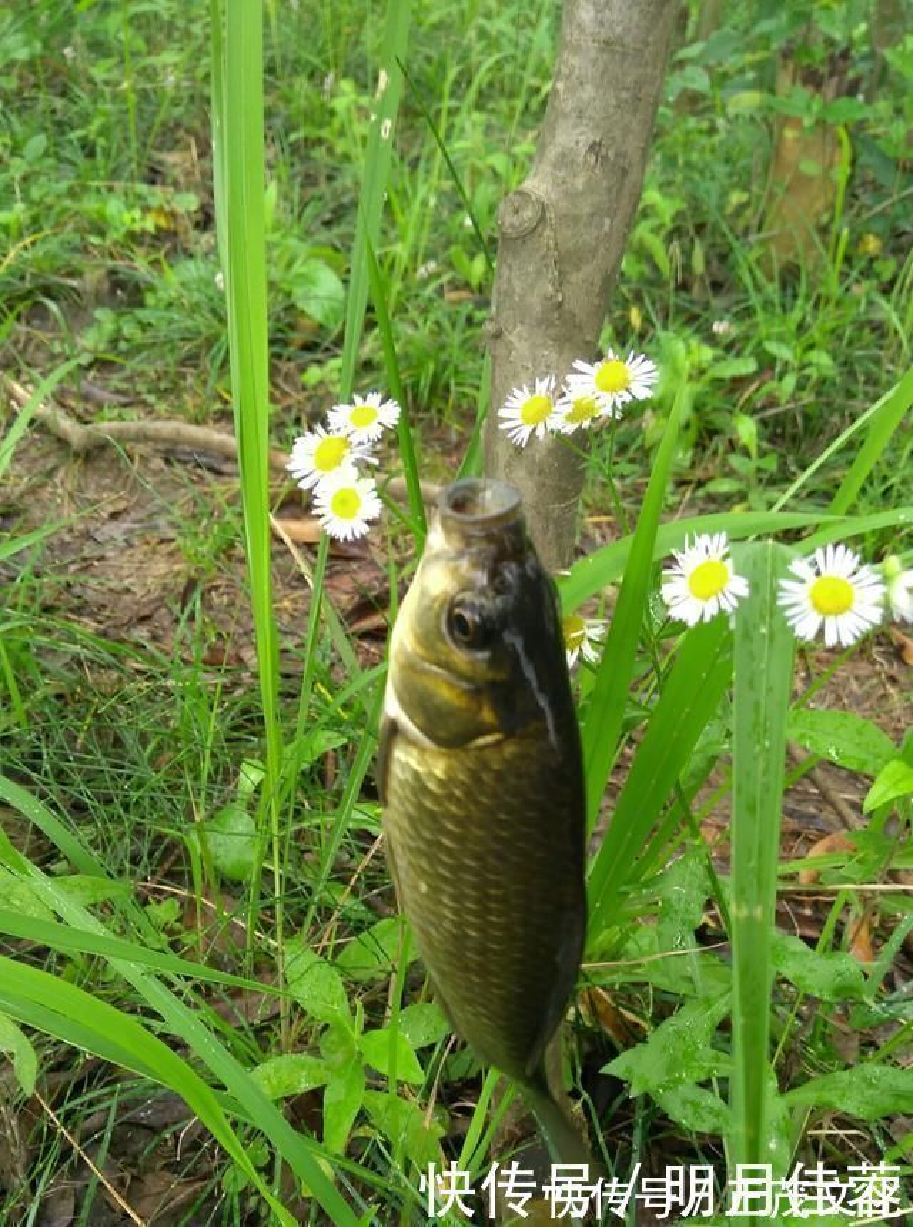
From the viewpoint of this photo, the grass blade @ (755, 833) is 10 inches away.
